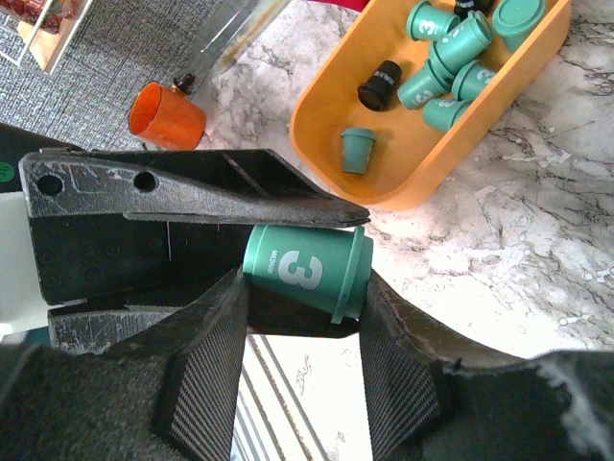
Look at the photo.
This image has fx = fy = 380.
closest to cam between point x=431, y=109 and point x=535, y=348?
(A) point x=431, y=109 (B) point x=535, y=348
B
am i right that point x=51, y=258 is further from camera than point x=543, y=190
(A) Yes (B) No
B
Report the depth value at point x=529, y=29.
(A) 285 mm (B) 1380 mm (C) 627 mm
A
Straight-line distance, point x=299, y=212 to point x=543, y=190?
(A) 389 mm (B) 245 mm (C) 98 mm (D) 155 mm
B
